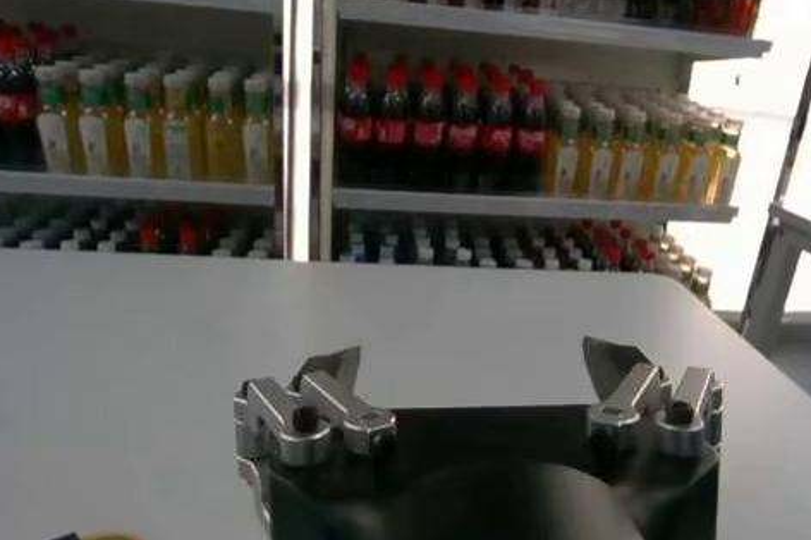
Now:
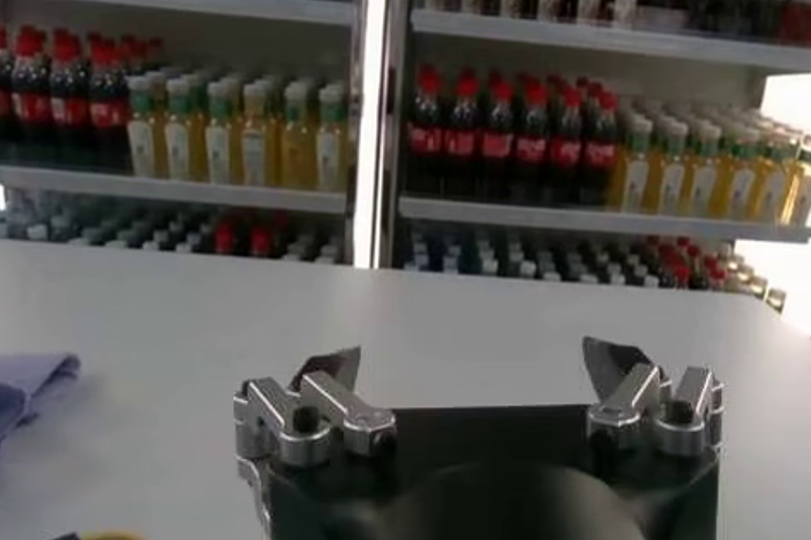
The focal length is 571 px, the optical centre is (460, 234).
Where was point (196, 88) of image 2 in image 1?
[112, 78]
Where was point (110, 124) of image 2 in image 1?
[17, 117]
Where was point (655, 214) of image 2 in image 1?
[586, 198]
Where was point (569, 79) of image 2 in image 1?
[500, 67]
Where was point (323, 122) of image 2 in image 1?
[250, 113]
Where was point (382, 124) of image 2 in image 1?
[309, 114]
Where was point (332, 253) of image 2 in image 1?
[265, 247]
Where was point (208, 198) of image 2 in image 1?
[130, 194]
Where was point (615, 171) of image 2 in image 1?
[547, 156]
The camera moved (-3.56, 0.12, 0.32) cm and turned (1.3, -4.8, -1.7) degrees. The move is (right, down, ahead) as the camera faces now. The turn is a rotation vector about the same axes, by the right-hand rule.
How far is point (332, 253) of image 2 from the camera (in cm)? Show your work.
Match in image 1: (265, 247)
Lens distortion: small
Corrected for the turn = (265, 247) rotated by (-1.3, 4.8, 1.7) degrees = (316, 255)
Disparity in x = 316 − 332 = -16 px
Pixels from centre = 316 − 460 = -144 px
Depth = (focal length × move right − pixels from centre × move ahead) ÷ disparity = (571 × (-3.56) − (-144) × 0.32) ÷ (-16) = (-2032.76 − (-46.08)) ÷ (-16) = -1986.68 ÷ (-16) = 124.2 cm
